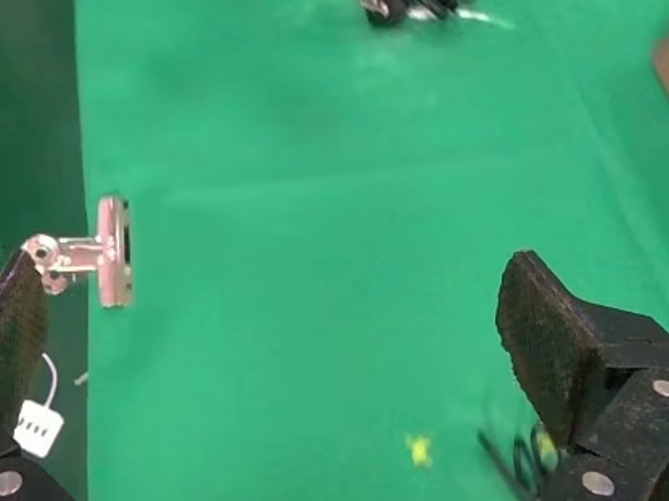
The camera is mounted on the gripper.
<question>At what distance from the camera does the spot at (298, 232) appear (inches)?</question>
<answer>17.3in</answer>
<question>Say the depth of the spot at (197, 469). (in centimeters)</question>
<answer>36.9cm</answer>
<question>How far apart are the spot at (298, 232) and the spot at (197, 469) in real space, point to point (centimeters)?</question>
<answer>15.4cm</answer>
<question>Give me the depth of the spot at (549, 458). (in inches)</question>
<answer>15.4in</answer>
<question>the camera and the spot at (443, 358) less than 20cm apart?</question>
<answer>no</answer>
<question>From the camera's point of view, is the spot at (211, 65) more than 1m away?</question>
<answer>no</answer>
